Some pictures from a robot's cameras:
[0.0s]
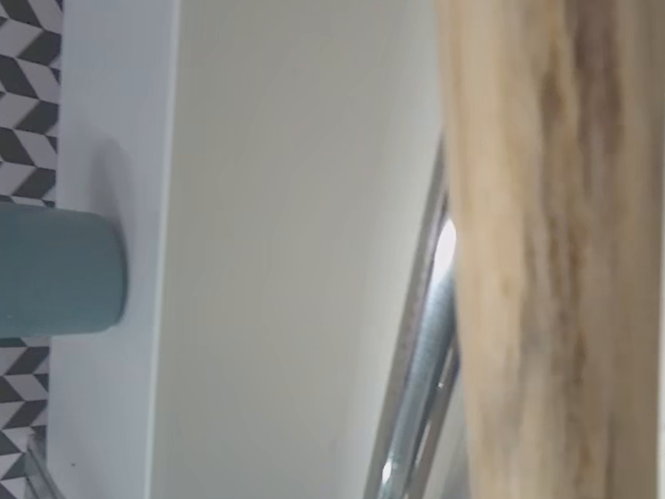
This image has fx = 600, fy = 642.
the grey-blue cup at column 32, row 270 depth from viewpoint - 407 millimetres
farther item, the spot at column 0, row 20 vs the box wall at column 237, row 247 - the spot at column 0, row 20
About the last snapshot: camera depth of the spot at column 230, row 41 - 190 millimetres
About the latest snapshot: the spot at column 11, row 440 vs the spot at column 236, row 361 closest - the spot at column 236, row 361
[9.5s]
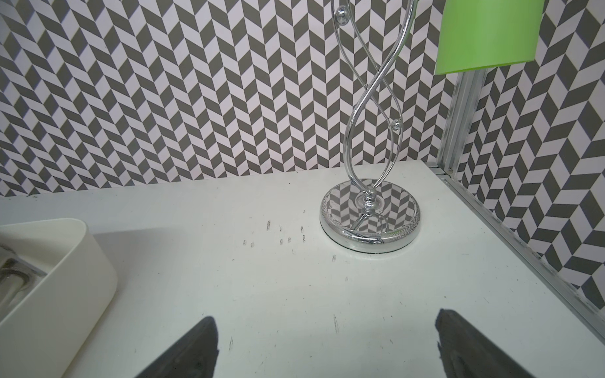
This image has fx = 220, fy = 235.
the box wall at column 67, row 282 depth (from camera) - 187 millimetres
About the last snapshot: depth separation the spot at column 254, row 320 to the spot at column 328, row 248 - 72 millimetres
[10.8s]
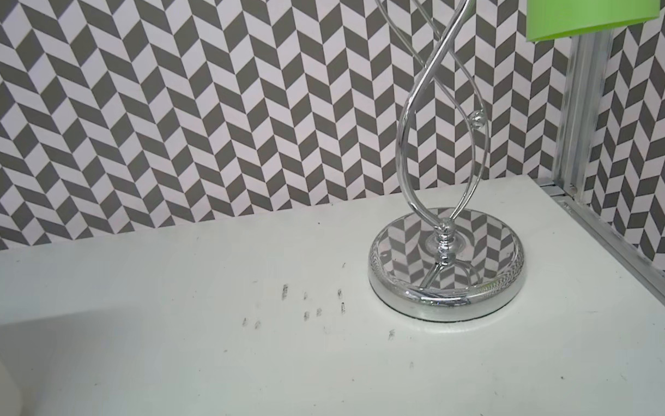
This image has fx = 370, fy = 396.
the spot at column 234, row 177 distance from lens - 495 millimetres
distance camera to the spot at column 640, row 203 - 369 millimetres
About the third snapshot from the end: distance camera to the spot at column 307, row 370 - 219 millimetres
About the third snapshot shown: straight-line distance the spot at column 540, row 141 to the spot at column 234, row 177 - 411 millimetres
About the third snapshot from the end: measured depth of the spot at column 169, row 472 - 202 millimetres
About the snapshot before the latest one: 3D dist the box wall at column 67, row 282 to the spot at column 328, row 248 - 256 millimetres
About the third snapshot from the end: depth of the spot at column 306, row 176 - 208 millimetres
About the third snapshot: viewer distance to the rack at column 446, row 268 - 306 millimetres
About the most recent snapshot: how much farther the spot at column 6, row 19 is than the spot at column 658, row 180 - 81 millimetres
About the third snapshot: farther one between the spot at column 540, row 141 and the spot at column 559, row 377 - the spot at column 540, row 141
